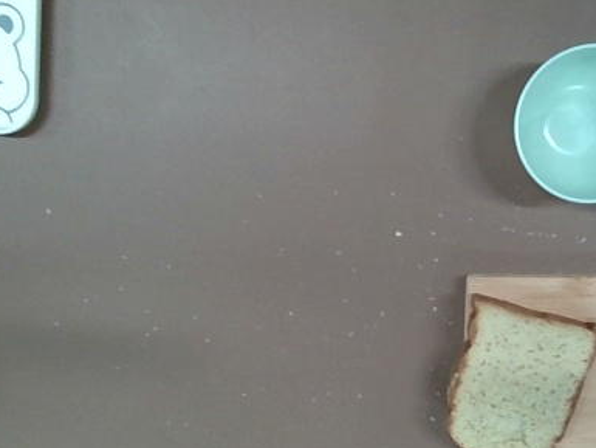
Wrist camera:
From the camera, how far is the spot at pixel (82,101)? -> 22.1 in from the camera.
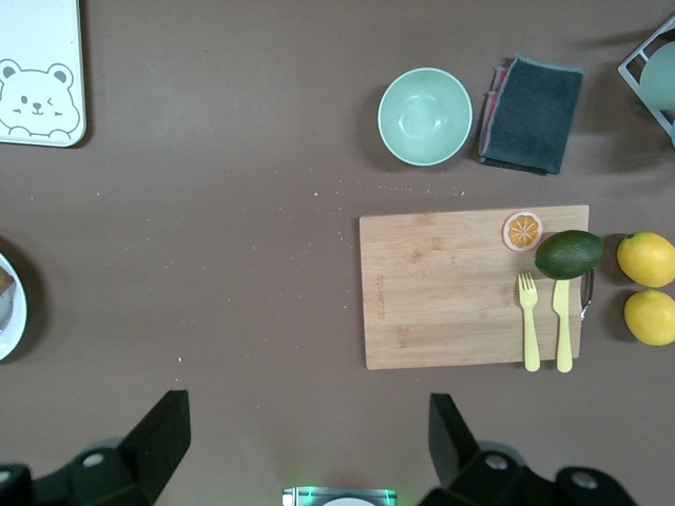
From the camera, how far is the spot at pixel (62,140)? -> 22.6 in from the camera.
